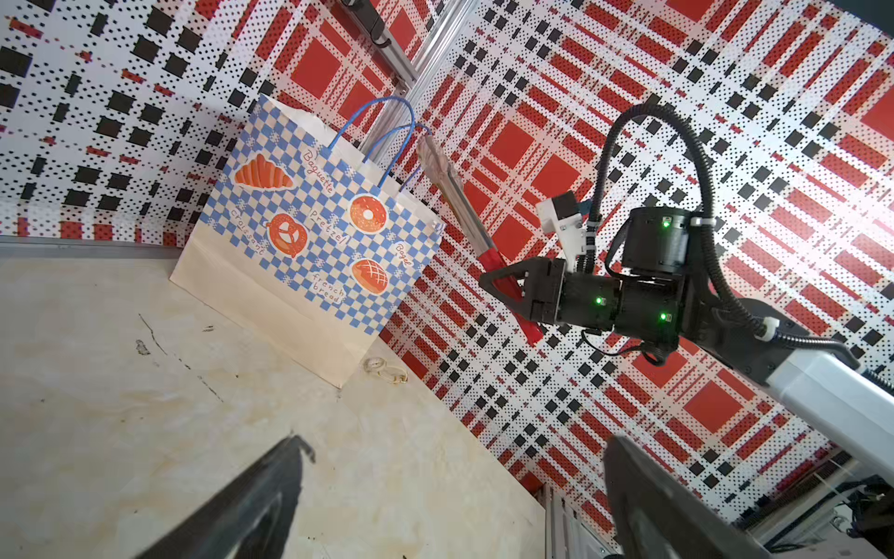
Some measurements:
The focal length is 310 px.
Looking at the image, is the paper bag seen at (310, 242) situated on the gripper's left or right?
left
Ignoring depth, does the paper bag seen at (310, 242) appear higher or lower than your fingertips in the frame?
higher
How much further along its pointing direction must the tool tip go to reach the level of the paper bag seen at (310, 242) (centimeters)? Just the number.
32.9
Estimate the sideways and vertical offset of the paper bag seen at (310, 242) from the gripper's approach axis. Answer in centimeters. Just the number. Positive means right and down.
-18.4, 6.1
